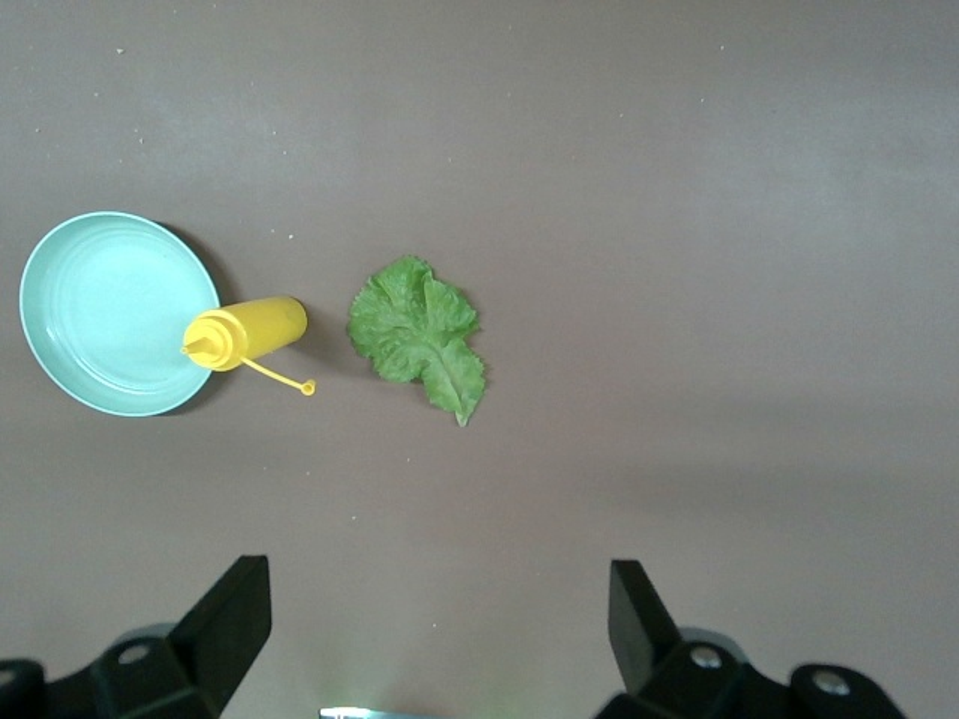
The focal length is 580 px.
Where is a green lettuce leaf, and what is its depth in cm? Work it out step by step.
Pixel: (411, 321)
Endpoints: (360, 293), (483, 367)
Span in pixels = √((483 − 360)² + (367 − 293)²) = 144 px
Actual span ≈ 13.9 cm
Depth = focal length × actual span / span in pixels = 580 × 13.9 / 144 = 56.0 cm
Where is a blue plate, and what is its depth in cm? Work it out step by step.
Pixel: (114, 288)
Endpoints: (104, 411), (130, 214)
Span in pixels = √((130 − 104)² + (411 − 214)²) = 199 px
Actual span ≈ 19.8 cm
Depth = focal length × actual span / span in pixels = 580 × 19.8 / 199 = 57.7 cm
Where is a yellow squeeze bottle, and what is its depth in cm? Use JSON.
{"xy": [225, 337], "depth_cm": 42.8}
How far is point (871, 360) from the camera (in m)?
0.553
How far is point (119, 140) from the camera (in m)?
0.546
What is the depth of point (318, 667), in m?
0.652
